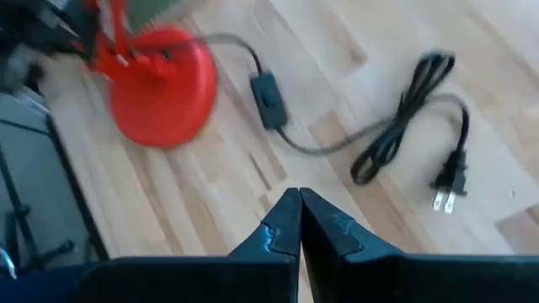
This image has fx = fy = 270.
Is the width of the inline switch above 1 cm? (Y/N) Answer: Y
How long is the inline switch please, in centimeters? Tell me briefly. Answer: Along its longest axis, the inline switch measures 7.0 cm.
What's the as-the-crow-flies distance from the coiled plug at (445,189) to the inline switch at (269,99), in centimeters? Answer in a sentence. Answer: The distance from the coiled plug to the inline switch is 18.2 cm.
